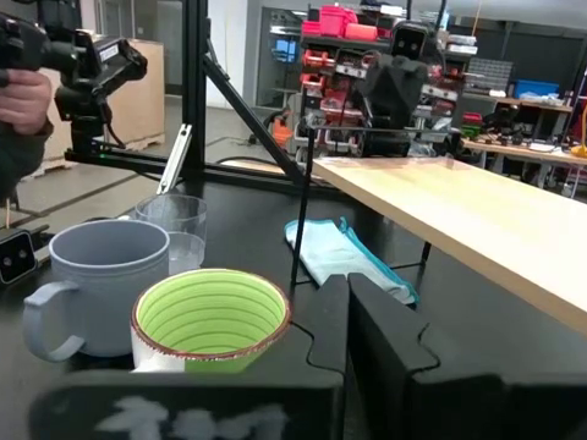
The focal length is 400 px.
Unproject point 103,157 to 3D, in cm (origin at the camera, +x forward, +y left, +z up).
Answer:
(85.2, 40.3, 13.4)

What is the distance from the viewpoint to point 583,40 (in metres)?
3.411

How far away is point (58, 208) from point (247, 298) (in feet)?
9.783

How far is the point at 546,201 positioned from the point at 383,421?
0.358 meters

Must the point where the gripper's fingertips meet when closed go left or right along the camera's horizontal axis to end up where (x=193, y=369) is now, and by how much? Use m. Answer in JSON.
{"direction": "left", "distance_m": 0.063}

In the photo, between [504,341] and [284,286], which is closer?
[504,341]

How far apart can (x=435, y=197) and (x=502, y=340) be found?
179 mm

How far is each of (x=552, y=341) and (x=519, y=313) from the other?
0.161 feet

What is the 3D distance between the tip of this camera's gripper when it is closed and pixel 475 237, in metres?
0.171

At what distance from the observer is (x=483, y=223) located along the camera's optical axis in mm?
278

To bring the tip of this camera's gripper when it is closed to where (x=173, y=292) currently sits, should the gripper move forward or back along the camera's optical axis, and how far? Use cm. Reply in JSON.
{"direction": "forward", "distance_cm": 14.7}

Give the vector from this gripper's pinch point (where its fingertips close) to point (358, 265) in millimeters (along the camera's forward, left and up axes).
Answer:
(371, -66, -37)

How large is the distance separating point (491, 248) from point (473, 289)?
282 millimetres

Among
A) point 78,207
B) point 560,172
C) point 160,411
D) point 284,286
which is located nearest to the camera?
point 160,411

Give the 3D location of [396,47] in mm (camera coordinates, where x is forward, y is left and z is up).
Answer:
(550, -145, 243)

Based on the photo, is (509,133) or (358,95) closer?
(358,95)

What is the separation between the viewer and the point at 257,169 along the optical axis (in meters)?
0.845

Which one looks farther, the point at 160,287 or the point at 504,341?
the point at 504,341

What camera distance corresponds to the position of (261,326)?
25.7 cm

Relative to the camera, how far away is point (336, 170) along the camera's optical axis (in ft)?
1.249

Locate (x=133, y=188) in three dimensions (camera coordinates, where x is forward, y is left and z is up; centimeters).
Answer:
(333.5, 132.6, 26.0)

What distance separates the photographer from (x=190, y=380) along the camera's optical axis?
0.115 feet

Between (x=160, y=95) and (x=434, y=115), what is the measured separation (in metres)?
3.699

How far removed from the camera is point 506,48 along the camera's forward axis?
3.629 metres

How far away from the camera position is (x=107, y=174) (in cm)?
356.8

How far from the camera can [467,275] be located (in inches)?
20.23

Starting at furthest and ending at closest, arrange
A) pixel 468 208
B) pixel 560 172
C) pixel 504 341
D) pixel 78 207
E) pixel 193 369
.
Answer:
pixel 560 172 → pixel 78 207 → pixel 504 341 → pixel 468 208 → pixel 193 369
